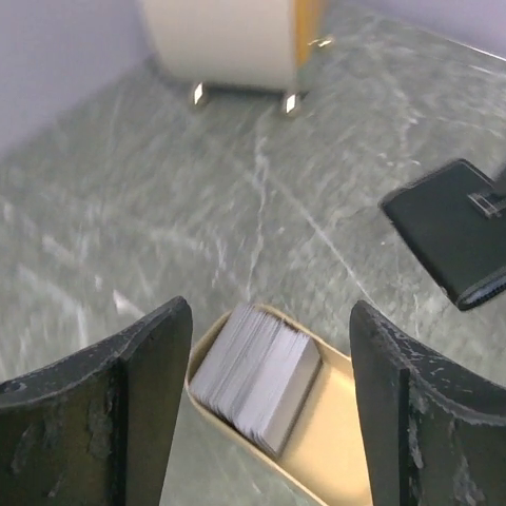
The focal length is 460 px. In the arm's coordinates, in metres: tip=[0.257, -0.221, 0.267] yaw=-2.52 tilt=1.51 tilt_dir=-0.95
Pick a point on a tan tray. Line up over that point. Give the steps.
Tan tray: pixel (320, 463)
Where the gripper would land: (290, 467)
Error right in the image ≈ 0.024 m
Error up in the image ≈ 0.004 m
Image right, in the arm's axes = (cos(yaw), sin(yaw)) = (cos(-2.52), sin(-2.52)) = (-0.813, -0.582)
Image up, in the arm's axes = (-sin(yaw), cos(yaw)) = (0.582, -0.813)
Move = error right · image right + error up · image up = 0.024 · (-0.813, -0.582) + 0.004 · (0.582, -0.813) = (-0.017, -0.017) m
Target = tip + move = (0.257, -0.221) + (-0.017, -0.017) = (0.240, -0.238) m
Length of the move = √((-0.017)² + (-0.017)²) = 0.024 m
Lined up to begin with (within 0.02 m)? 0.024 ≥ 0.02, so no
